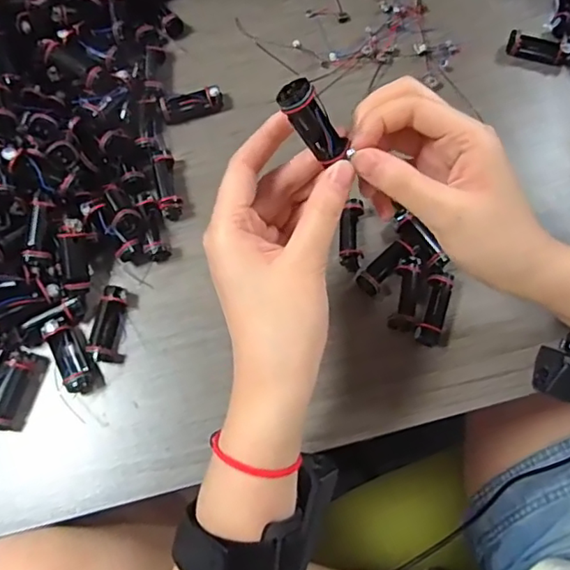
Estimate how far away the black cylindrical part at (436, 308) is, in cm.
36.9
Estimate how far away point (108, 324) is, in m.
0.36
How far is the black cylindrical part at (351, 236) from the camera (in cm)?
38.6
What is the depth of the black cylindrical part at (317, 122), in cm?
27.0
